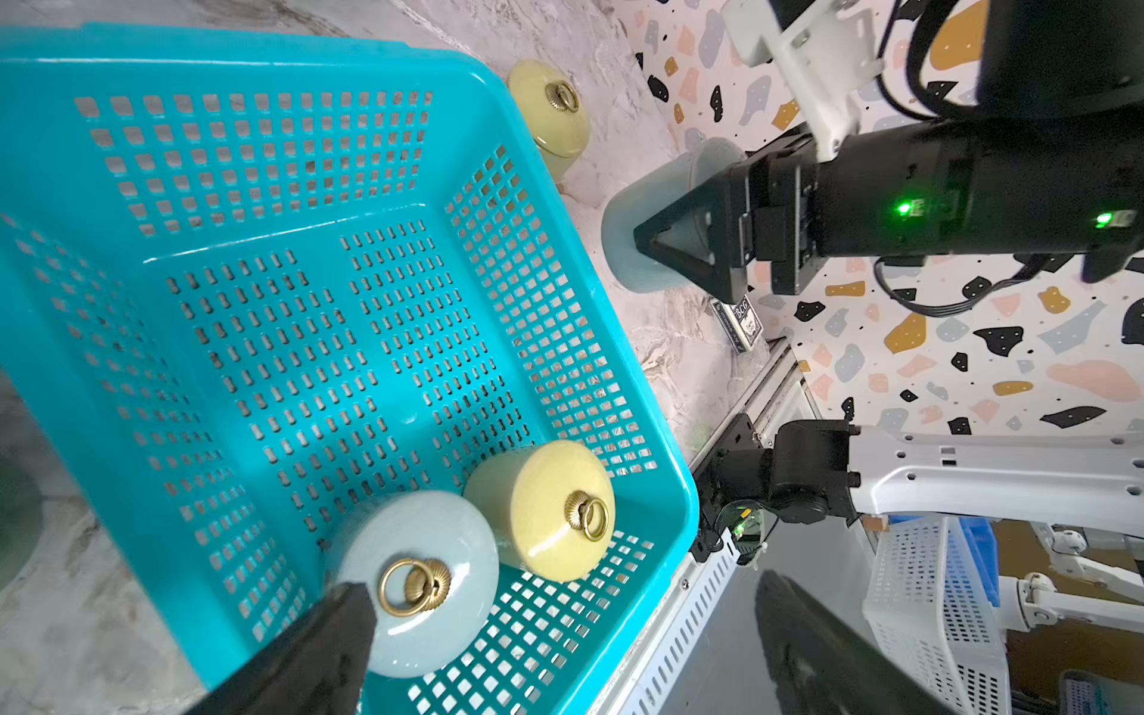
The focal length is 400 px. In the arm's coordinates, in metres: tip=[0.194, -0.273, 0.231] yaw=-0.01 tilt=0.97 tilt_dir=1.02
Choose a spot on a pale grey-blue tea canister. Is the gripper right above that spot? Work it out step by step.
Pale grey-blue tea canister: at (426, 581)
Where the gripper would land: (413, 556)
Error right in the picture ≈ 0.007 m
Error up in the picture ≈ -0.010 m
Picture right, in the arm's axes = (cos(yaw), sin(yaw)) = (cos(-0.01), sin(-0.01)) = (1.000, -0.010)
Picture up, in the arm's axes = (-sin(yaw), cos(yaw)) = (0.010, 1.000)
Move = error right × picture right + error up × picture up = 0.007 × (1.000, -0.010) + (-0.010) × (0.010, 1.000) = (0.007, -0.010) m
Goal = tip + move = (0.194, -0.273) + (0.007, -0.010) = (0.201, -0.283) m
Distance to move = √(0.007² + (-0.010)²) = 0.012 m
Lined up (within 0.02 m)? 0.012 < 0.02, so yes
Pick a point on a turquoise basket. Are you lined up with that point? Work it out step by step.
Turquoise basket: at (248, 43)
Where the gripper would land: (413, 556)
Error right in the picture ≈ -0.101 m
Error up in the picture ≈ 0.206 m
Picture right, in the arm's axes = (cos(yaw), sin(yaw)) = (cos(-0.01), sin(-0.01)) = (1.000, -0.010)
Picture up, in the arm's axes = (-sin(yaw), cos(yaw)) = (0.010, 1.000)
Move = error right × picture right + error up × picture up = -0.101 × (1.000, -0.010) + 0.206 × (0.010, 1.000) = (-0.099, 0.207) m
Goal = tip + move = (0.194, -0.273) + (-0.099, 0.207) = (0.095, -0.066) m
Distance to move = √((-0.099)² + 0.207²) = 0.229 m
Lined up (within 0.02 m)? 0.229 ≥ 0.02, so no
